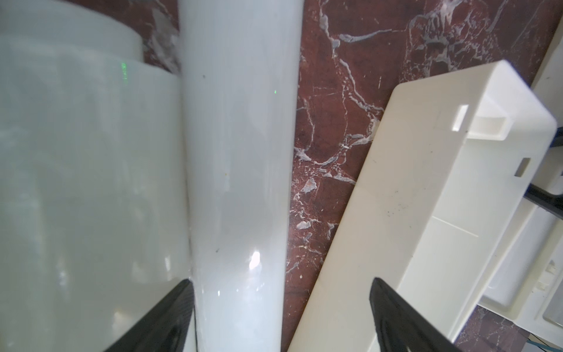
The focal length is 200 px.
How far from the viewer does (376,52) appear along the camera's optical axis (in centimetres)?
14.9

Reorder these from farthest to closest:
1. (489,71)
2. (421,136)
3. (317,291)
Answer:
(317,291)
(421,136)
(489,71)

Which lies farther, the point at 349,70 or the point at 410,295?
the point at 410,295

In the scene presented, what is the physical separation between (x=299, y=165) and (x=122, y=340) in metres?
0.122

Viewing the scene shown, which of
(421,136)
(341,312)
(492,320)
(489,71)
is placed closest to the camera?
(489,71)

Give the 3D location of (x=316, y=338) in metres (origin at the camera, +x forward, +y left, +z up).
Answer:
(0.166, -0.030, -0.129)

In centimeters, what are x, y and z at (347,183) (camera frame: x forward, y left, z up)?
(16.9, -5.7, -0.7)

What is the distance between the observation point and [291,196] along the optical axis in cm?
15.4

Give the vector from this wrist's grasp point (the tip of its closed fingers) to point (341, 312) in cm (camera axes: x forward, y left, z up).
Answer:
(5.6, -4.6, -4.8)

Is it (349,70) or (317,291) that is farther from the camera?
(317,291)

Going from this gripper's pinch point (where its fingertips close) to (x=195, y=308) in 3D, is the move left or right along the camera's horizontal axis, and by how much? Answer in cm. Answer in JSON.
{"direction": "left", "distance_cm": 6.2}

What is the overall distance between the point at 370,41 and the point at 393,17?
0.026 m

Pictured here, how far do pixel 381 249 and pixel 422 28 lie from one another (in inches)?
6.49

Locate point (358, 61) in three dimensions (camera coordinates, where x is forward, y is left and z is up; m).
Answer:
(0.146, -0.057, 0.079)

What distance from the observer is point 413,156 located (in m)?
0.131

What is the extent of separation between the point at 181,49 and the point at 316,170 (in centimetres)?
11.3

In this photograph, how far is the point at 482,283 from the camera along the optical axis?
0.159 meters

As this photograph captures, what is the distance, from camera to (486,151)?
16.3cm

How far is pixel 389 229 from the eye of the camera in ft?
0.439

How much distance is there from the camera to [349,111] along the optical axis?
0.502 feet

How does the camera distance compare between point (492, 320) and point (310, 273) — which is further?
point (492, 320)

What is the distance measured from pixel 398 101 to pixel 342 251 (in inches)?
4.73

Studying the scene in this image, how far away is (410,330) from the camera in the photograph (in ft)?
0.219

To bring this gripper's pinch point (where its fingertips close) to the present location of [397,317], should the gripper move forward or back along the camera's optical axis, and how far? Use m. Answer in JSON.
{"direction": "back", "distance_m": 0.021}

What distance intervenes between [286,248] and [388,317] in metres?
0.086

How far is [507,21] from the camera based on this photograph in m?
0.185

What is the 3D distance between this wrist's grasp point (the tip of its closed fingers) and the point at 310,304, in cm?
11.0
